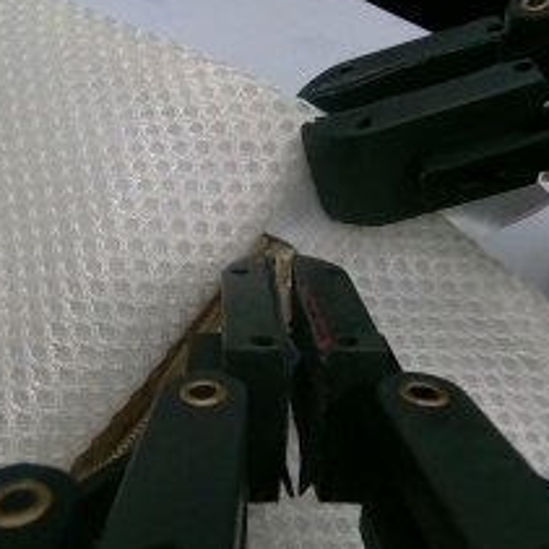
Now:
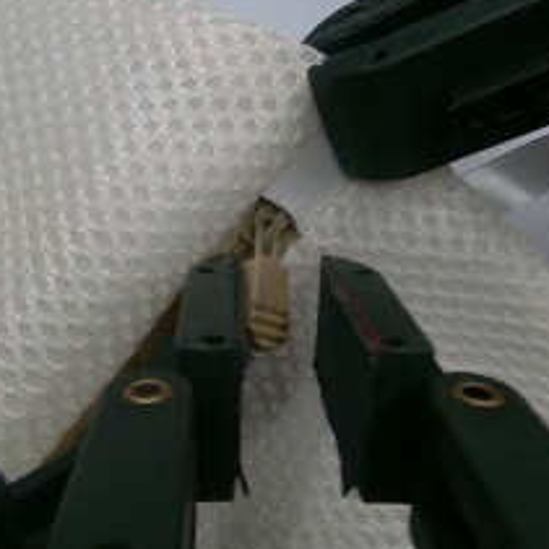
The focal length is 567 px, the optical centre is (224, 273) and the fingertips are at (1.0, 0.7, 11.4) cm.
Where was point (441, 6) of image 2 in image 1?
[420, 82]
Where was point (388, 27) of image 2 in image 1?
[374, 94]
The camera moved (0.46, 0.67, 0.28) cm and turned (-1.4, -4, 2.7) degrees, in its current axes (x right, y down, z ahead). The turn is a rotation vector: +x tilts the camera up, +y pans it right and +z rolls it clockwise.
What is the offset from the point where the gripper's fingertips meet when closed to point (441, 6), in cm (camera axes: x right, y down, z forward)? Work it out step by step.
Same point in image 1: (420, 82)
Lens distortion: small
Corrected for the turn = (420, 82) rotated by (1.4, 4, -2.7) degrees = (457, 51)
Disparity in y = 51 - 6 = 45 px
Pixels from centre = 51 - 273 = -222 px
Depth = (focal length × move down - pixels from centre × move ahead) / disparity = (567 × 0.67 - (-222) × 0.28) / 45 = (379.89 - (-62.16)) / 45 = 442.05 / 45 = 9.8 cm
Right of the camera = (x - centre x) × depth / focal length = (441 - 224) × 9.8 / 567 = 3.8 cm
Down from the camera = (y - centre y) × depth / focal length = (6 - 273) × 9.8 / 567 = -4.6 cm
From the fingertips = (right, down, depth) - fingertips = (3.8, -4.6, 9.8) - (1.0, 0.7, 11.4) = (2.8, -5.3, -1.6) cm
If I closed now, would that point be between the fingertips? no
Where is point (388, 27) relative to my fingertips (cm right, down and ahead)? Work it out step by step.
Same point in image 1: (374, 94)
Lens distortion: small
Corrected for the turn = (374, 94) rotated by (1.4, 4, -2.7) degrees = (409, 67)
Disparity in y = 67 - 27 = 40 px
Pixels from centre = 67 - 273 = -206 px
Depth = (focal length × move down - pixels from centre × move ahead) / disparity = (567 × 0.67 - (-206) × 0.28) / 40 = (379.89 - (-57.68)) / 40 = 437.57 / 40 = 10.9 cm
Right of the camera = (x - centre x) × depth / focal length = (388 - 224) × 10.9 / 567 = 3.2 cm
Down from the camera = (y - centre y) × depth / focal length = (27 - 273) × 10.9 / 567 = -4.7 cm
From the fingertips = (right, down, depth) - fingertips = (3.2, -4.7, 10.9) - (1.0, 0.7, 11.4) = (2.2, -5.4, -0.5) cm
If I closed now, would that point be between the fingertips? no
